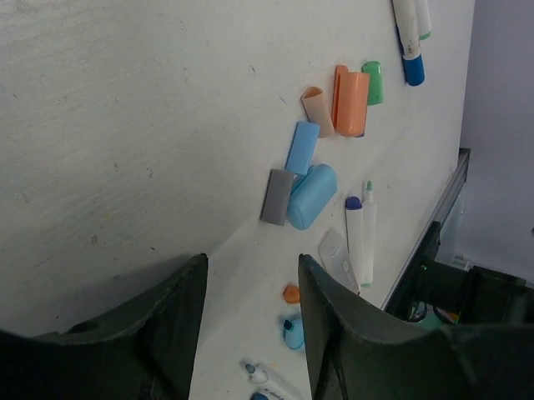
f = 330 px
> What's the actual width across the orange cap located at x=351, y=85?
0.9 in.
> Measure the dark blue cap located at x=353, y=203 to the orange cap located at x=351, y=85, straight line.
3.8 in.
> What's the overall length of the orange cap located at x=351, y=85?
1.5 in.
